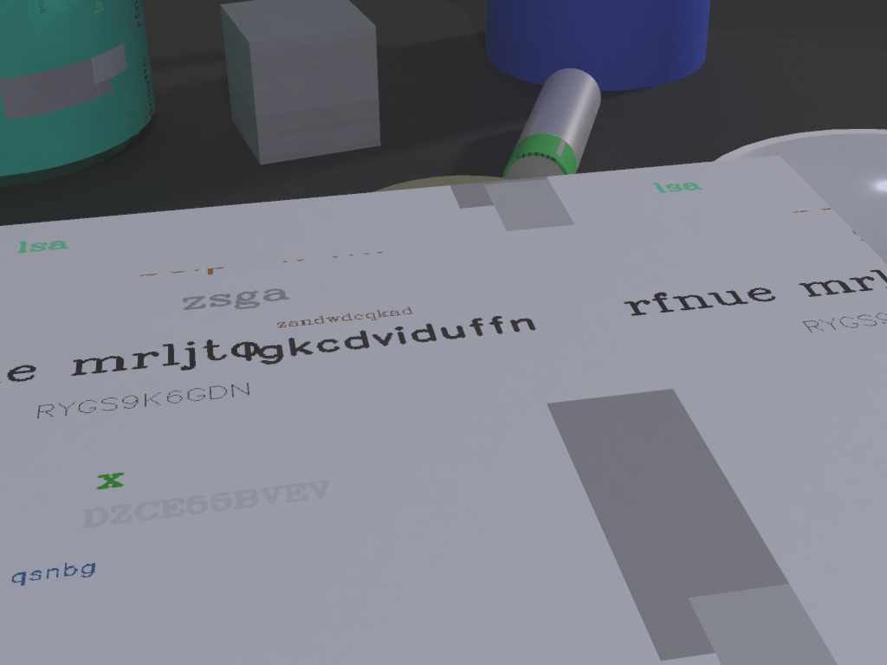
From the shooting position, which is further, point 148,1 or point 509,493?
point 148,1

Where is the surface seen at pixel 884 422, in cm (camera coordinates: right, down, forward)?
(5.7, 1.2, 17.3)

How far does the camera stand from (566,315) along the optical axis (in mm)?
198

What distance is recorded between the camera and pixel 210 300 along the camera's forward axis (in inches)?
7.98

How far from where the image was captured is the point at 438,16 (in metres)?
0.510

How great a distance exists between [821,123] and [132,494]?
0.308 meters

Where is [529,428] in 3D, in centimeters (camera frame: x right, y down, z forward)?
(1.1, 1.2, 17.3)

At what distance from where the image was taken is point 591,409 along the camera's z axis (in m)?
0.177

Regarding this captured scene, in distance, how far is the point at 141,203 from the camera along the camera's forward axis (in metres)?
0.373

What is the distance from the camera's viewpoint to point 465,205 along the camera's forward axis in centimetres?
23.0

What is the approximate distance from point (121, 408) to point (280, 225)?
0.183 feet

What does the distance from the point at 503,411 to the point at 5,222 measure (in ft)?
0.755

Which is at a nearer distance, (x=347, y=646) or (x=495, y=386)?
(x=347, y=646)

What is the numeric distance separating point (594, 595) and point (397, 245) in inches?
3.40

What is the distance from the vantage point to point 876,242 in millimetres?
335

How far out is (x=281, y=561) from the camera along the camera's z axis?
0.152m

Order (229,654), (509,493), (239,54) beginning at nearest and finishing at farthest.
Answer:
(229,654)
(509,493)
(239,54)
